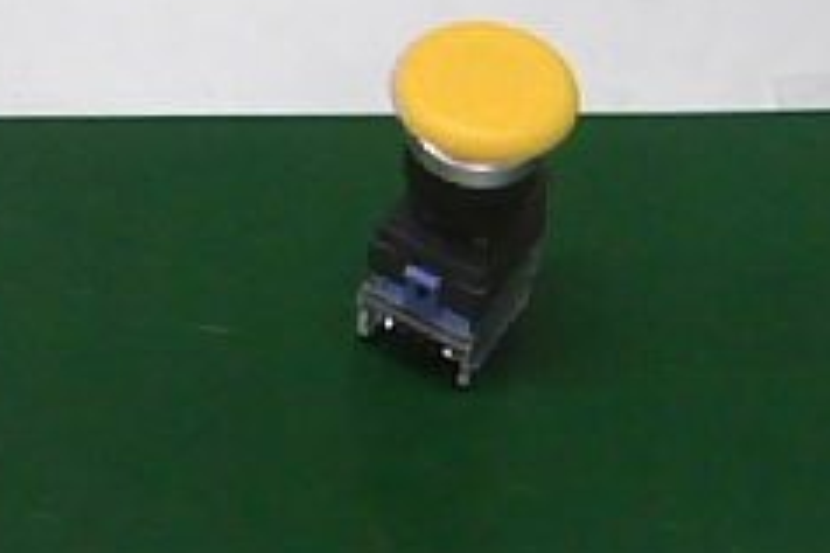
Prompt: Looking at this photo, what's the depth of the yellow button @ (485, 92)?
Response: ~33.1 centimetres

Prompt: How wide should I open the fingers to get around the yellow button @ (485, 92)?
Response: ~3.5 centimetres

